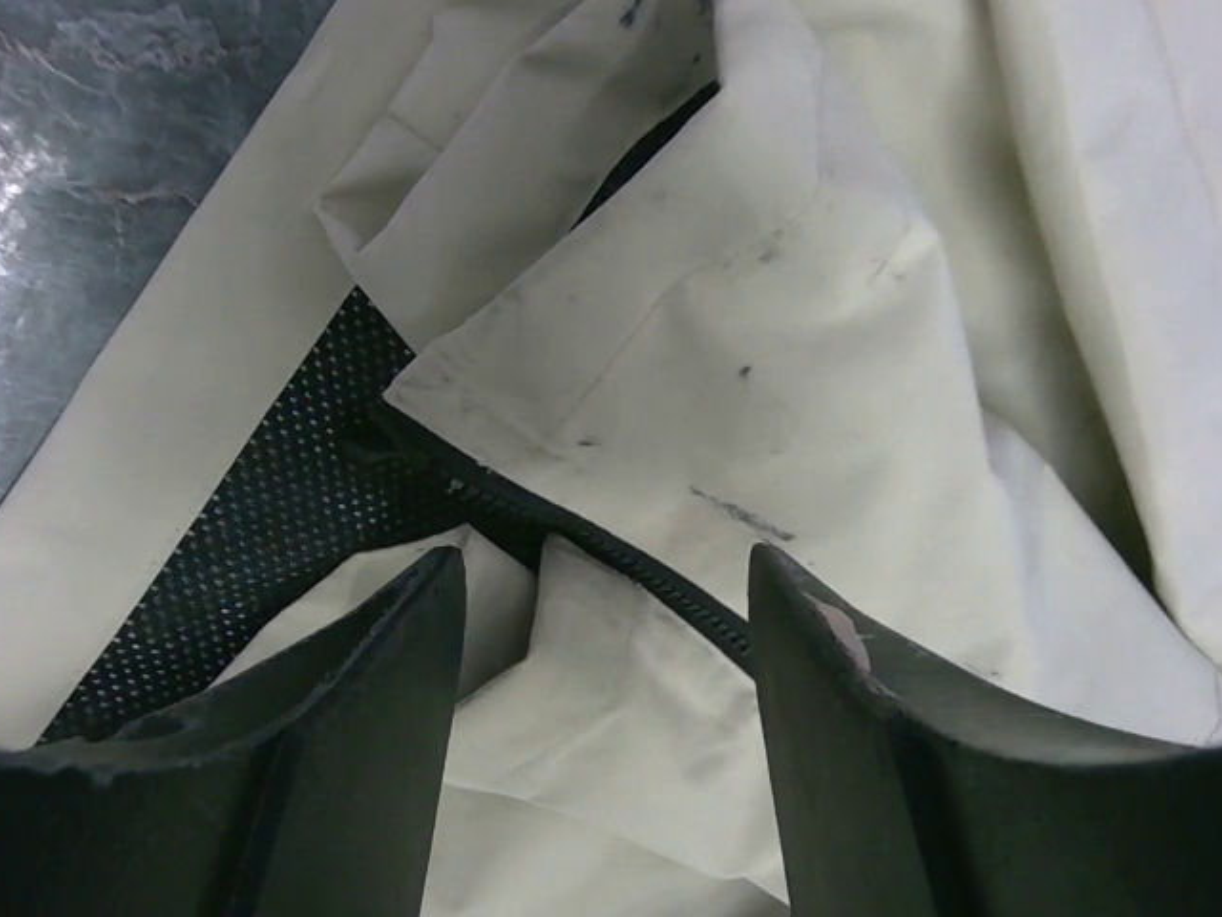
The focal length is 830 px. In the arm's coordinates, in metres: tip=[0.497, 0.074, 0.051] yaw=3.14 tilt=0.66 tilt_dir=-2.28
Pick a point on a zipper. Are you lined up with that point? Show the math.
Zipper: at (514, 505)
Going straight down, the gripper lands at: (573, 534)
Offset right in the image ≈ -0.010 m
Offset up in the image ≈ 0.007 m
Image right, in the arm's axes = (cos(yaw), sin(yaw)) = (cos(3.14), sin(3.14)) = (-1.000, 0.002)
Image up, in the arm's axes = (-sin(yaw), cos(yaw)) = (-0.002, -1.000)
Move = offset right × image right + offset up × image up = -0.010 × (-1.000, 0.002) + 0.007 × (-0.002, -1.000) = (0.010, -0.007) m
New position = tip + move = (0.497, 0.074) + (0.010, -0.007) = (0.507, 0.067) m
Distance to move = √(0.010² + (-0.007)²) = 0.012 m
Lined up (within 0.02 m)? 0.012 < 0.02, so yes
